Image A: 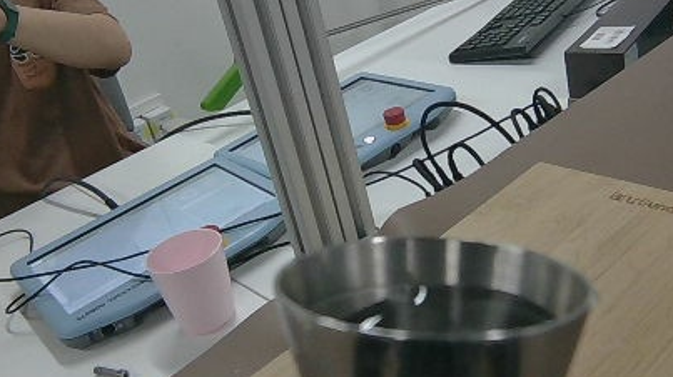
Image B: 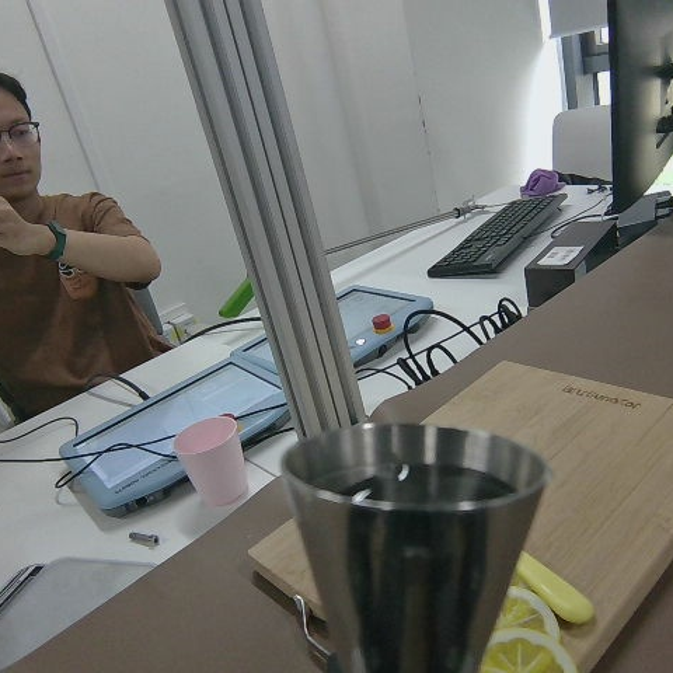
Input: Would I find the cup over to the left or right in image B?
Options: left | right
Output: left
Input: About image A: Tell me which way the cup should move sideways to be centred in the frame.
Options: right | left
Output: right
